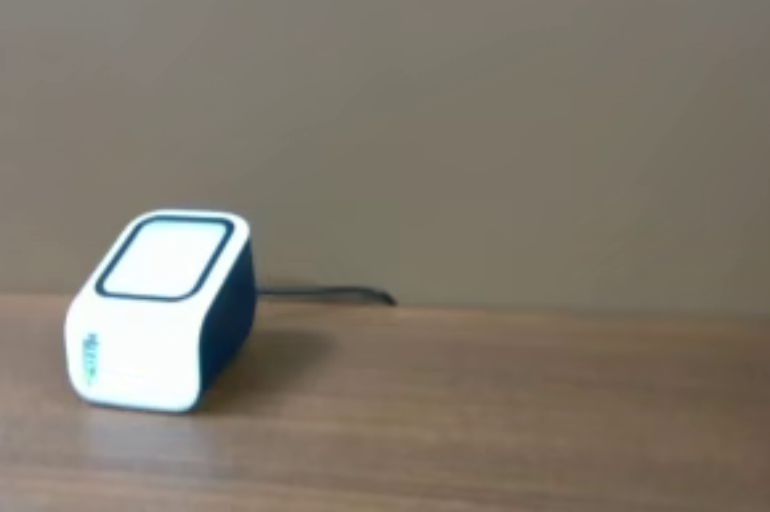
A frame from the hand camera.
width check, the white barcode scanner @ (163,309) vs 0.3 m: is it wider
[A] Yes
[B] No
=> [B] No
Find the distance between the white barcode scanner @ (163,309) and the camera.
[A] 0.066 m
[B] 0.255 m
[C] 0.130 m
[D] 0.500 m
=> [D] 0.500 m
